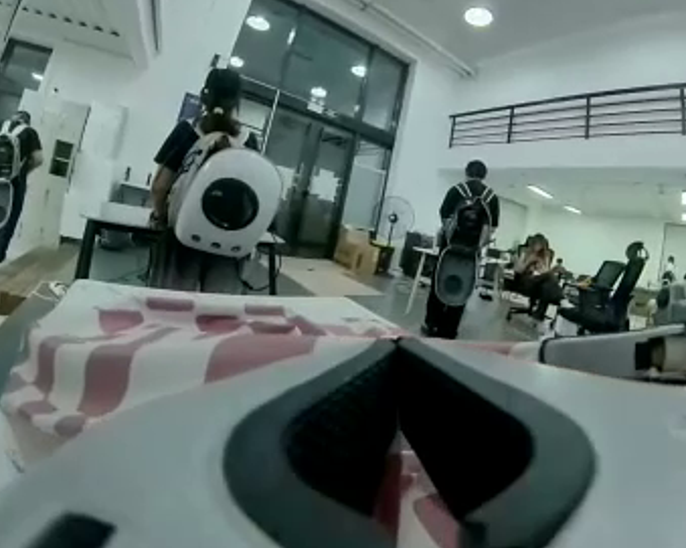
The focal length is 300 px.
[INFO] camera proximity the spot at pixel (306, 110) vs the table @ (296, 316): the table @ (296, 316)
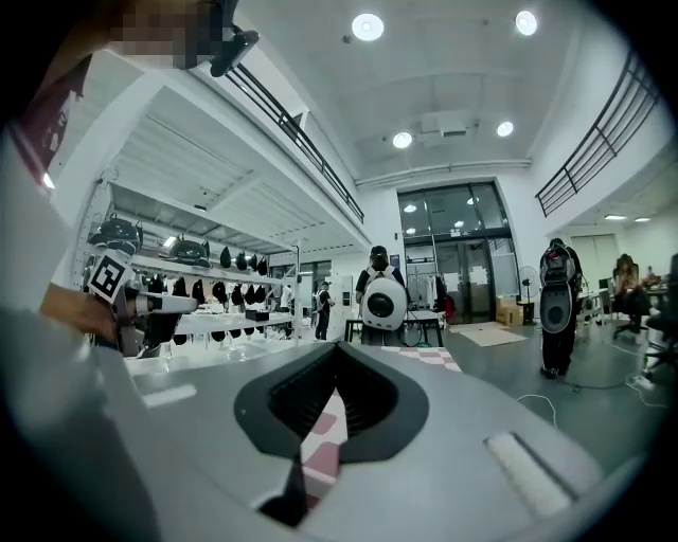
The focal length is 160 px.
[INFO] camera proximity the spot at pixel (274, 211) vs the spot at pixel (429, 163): the spot at pixel (274, 211)
